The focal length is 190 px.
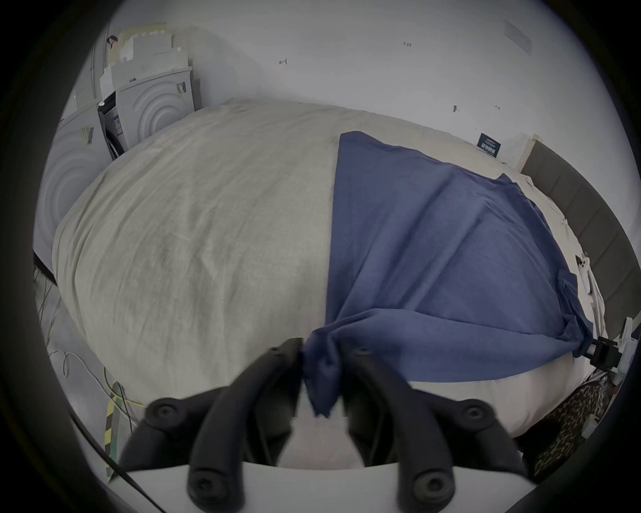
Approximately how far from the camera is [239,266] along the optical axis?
0.493ft

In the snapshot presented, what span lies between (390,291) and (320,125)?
441mm

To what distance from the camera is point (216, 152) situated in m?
0.287

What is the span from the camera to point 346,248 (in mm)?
174

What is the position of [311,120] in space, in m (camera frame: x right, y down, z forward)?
(-0.027, -0.385, 0.443)

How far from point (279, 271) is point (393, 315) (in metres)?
0.098

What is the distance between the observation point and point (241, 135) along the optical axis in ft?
1.125

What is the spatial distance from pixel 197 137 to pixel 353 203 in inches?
17.97

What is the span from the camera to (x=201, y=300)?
0.420ft

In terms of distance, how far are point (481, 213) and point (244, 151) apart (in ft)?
1.427

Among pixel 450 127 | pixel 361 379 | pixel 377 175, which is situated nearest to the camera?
pixel 361 379

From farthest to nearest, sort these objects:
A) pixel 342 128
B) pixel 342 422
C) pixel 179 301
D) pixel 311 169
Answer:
pixel 342 128 > pixel 311 169 > pixel 179 301 > pixel 342 422

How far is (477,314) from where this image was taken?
0.149 metres

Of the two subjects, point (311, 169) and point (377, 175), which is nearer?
point (311, 169)

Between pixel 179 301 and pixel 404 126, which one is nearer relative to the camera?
pixel 179 301

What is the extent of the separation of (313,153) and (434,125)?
0.988 metres

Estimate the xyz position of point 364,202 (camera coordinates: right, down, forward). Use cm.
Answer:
(5.6, -7.1, 23.3)

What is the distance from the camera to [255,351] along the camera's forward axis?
0.112 meters

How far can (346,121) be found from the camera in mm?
469

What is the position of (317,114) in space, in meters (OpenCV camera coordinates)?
(-0.010, -0.479, 0.517)

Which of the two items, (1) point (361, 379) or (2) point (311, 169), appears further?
(2) point (311, 169)

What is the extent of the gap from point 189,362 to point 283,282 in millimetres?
96

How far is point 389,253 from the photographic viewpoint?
0.600 feet
